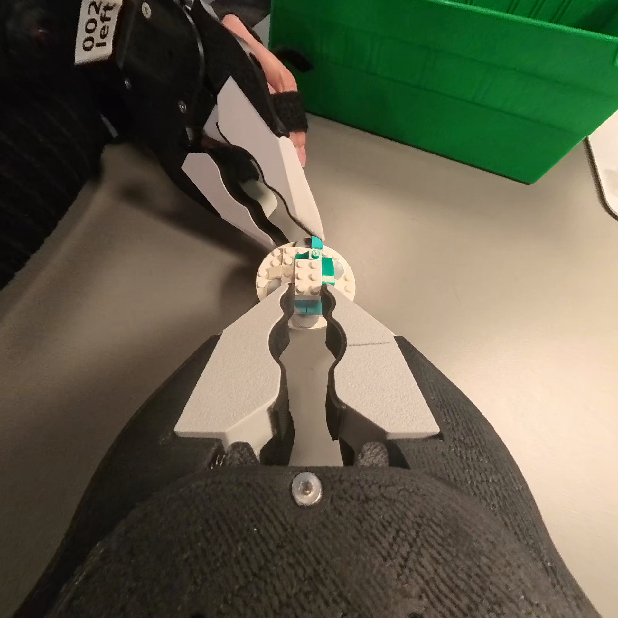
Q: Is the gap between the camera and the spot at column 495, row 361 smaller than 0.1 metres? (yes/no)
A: no
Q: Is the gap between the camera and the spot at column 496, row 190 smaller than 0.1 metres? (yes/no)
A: no
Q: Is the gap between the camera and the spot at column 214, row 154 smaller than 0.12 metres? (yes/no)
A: no
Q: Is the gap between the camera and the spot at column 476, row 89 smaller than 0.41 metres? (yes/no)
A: yes
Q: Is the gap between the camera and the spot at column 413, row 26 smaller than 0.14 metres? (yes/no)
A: no
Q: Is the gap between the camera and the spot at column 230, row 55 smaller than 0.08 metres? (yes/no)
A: no
